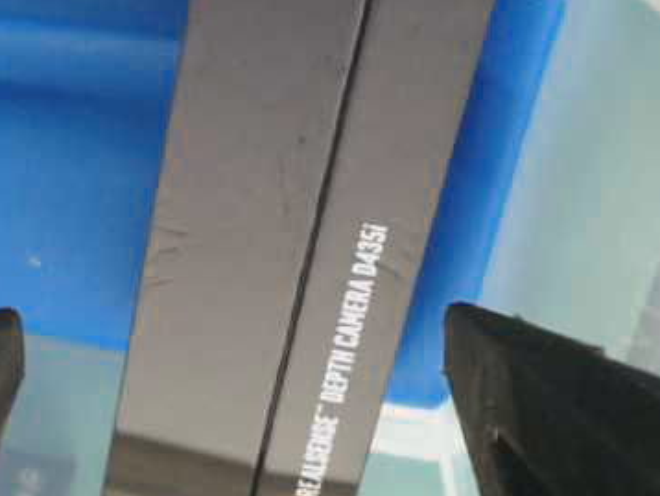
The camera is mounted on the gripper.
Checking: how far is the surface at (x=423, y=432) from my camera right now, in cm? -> 35.2 centimetres
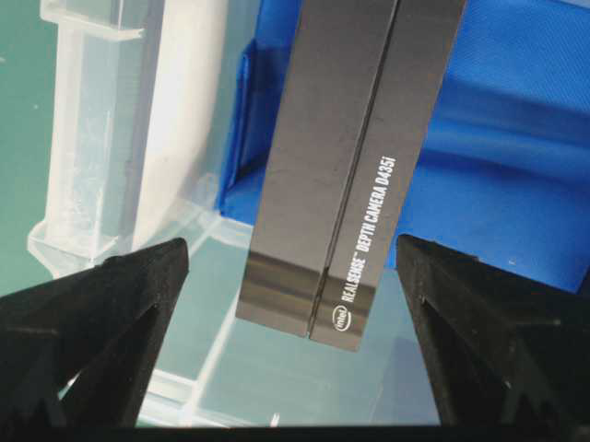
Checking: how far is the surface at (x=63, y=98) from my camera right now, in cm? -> 17.7 centimetres
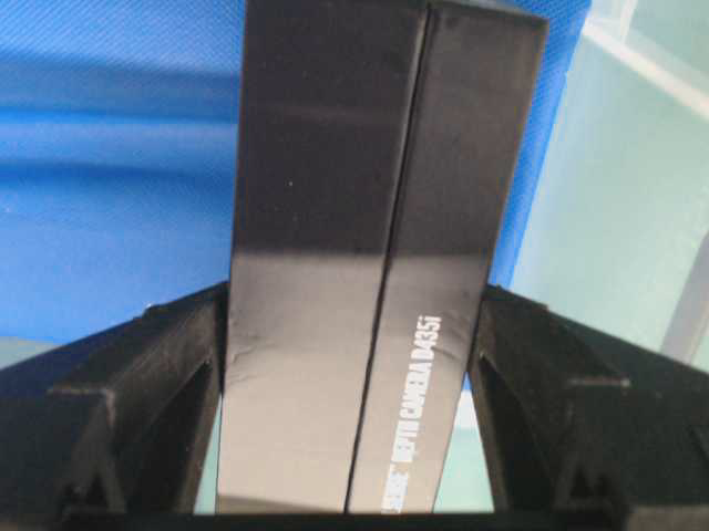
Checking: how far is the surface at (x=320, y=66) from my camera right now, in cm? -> 12.4 centimetres
